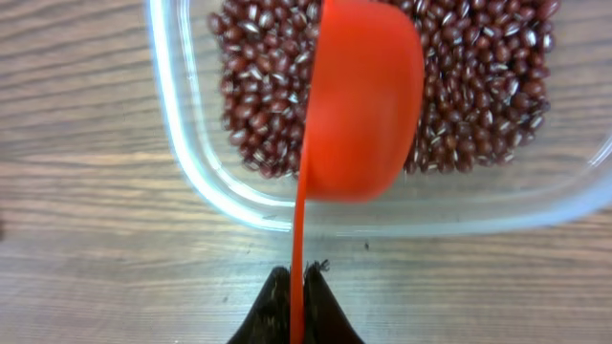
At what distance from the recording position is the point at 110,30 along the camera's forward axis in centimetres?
17.3

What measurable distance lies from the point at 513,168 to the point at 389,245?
3.15 inches

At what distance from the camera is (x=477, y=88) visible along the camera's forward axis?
0.439 ft

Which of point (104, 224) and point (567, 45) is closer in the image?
point (567, 45)

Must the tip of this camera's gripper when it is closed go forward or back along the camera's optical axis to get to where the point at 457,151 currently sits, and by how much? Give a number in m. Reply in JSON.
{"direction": "forward", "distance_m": 0.039}

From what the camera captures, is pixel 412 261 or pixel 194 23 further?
pixel 412 261

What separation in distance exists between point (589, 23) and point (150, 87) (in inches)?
9.02

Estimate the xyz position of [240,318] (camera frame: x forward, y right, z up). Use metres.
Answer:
(0.213, -0.043, -0.102)

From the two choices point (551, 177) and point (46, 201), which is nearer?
point (551, 177)

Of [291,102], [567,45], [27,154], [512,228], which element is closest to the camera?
[291,102]

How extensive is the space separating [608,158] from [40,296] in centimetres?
37.4

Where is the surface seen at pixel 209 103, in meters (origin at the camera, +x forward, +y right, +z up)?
(0.178, -0.054, 0.038)

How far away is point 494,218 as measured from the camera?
17.7 cm

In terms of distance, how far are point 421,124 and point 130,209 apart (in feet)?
0.598

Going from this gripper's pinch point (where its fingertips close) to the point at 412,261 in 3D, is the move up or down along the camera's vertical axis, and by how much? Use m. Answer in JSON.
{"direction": "down", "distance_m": 0.020}

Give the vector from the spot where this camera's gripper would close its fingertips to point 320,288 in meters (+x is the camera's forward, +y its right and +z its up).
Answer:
(-0.017, 0.005, 0.005)

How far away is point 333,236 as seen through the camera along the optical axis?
0.624 ft

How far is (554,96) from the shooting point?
0.517 feet

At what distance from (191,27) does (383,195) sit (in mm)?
142

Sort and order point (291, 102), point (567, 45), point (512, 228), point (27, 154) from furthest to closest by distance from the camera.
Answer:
point (27, 154), point (512, 228), point (567, 45), point (291, 102)

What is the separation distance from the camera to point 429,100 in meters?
0.138

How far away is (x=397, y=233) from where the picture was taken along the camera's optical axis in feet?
0.607

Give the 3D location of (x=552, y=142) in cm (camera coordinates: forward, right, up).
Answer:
(16.3, 13.2, 1.5)

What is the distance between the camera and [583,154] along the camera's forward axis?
0.163 m

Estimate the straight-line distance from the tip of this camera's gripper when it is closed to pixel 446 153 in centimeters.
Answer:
8.5

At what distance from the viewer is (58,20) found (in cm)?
17.5

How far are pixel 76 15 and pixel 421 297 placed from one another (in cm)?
26.3
